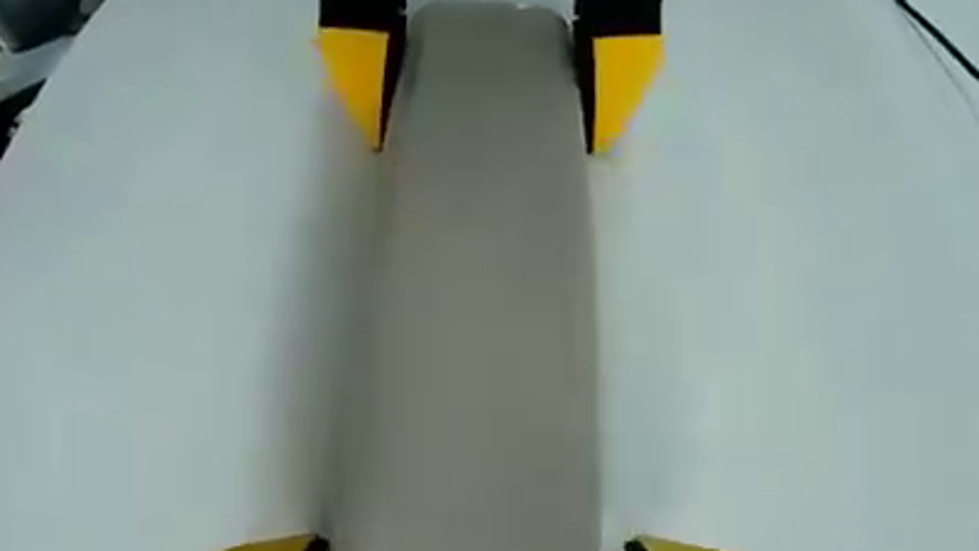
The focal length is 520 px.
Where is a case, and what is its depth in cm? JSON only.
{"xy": [473, 388], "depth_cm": 10.6}
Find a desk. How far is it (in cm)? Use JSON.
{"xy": [852, 410], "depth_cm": 13.5}
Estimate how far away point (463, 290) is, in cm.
11.6
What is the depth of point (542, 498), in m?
0.097
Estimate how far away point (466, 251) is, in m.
0.120
